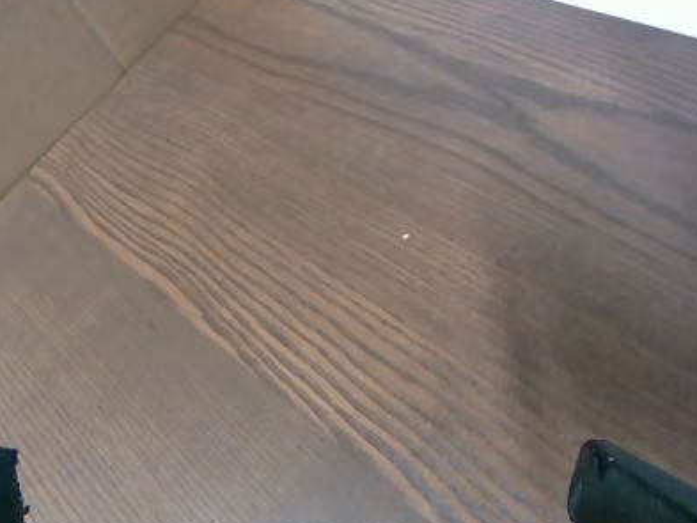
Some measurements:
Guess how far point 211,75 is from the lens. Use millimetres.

Roughly 502 millimetres from the viewpoint.

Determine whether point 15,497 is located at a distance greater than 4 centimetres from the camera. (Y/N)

Y

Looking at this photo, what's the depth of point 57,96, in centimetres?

Looks like 49.4 centimetres.

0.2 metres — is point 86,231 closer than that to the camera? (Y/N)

N

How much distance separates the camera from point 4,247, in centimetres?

Looks like 45.9 centimetres.

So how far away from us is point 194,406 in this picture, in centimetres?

Roughly 35.8 centimetres.

